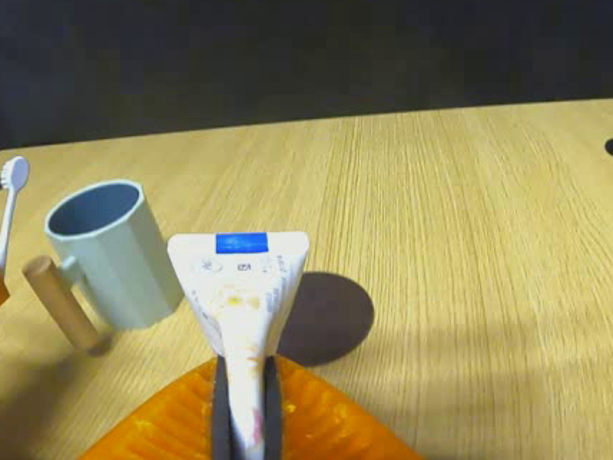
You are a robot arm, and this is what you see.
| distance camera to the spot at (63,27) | 19.2 in |
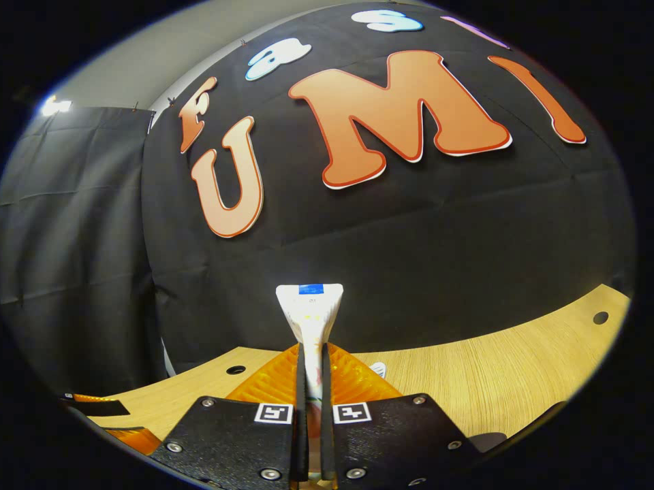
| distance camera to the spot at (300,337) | 5.1 in |
